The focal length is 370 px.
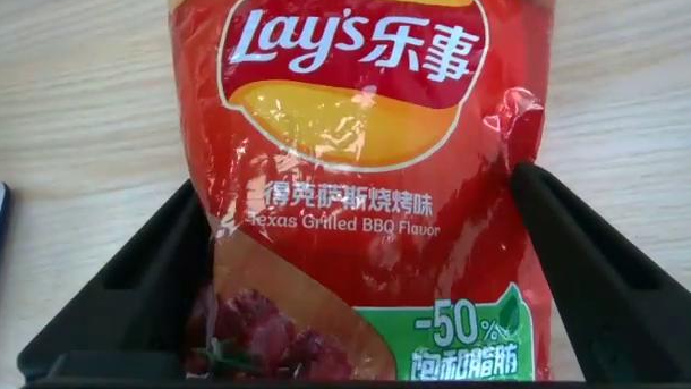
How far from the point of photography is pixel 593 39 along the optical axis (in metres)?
0.184

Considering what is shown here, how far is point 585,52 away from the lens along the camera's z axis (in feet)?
0.600

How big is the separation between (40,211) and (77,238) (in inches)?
1.26

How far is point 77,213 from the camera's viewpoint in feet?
0.675

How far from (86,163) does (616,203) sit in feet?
0.904

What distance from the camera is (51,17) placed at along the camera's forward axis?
0.794ft

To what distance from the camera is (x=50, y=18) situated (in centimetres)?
24.2

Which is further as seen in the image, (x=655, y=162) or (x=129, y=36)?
(x=129, y=36)

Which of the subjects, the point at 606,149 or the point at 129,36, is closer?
the point at 606,149

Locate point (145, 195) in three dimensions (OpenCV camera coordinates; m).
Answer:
(-0.110, 0.001, 0.202)

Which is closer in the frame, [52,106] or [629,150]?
[629,150]

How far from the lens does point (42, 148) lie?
220 millimetres

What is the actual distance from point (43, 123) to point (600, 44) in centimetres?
31.5

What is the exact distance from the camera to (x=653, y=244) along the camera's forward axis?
16.0 cm

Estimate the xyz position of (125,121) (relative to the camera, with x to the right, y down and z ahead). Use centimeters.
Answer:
(-12.9, -4.3, 21.5)

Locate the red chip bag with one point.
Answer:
[353,115]

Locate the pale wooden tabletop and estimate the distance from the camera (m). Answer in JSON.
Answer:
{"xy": [82, 92], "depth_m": 0.225}

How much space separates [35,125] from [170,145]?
0.314ft

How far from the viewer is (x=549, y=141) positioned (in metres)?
0.176
